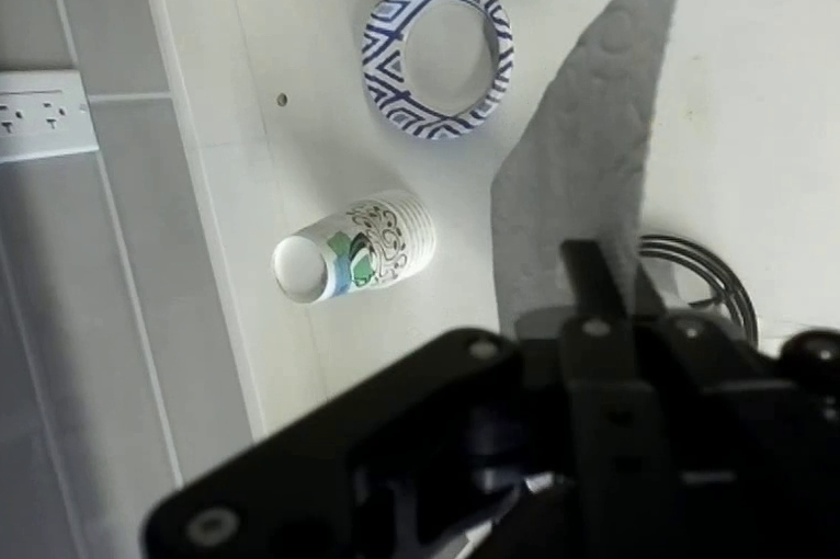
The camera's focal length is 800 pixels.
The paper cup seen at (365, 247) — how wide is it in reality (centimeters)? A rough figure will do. Close to 7 centimeters.
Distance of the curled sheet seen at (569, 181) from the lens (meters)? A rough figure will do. It's about 0.18 meters away.
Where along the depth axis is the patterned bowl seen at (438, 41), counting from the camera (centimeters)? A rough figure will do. It's about 75 centimeters away.
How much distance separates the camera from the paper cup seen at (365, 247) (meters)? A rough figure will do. Somewhere near 0.70 meters.
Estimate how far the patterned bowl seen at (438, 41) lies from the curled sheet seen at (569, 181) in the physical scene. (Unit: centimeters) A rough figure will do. Just about 59 centimeters.
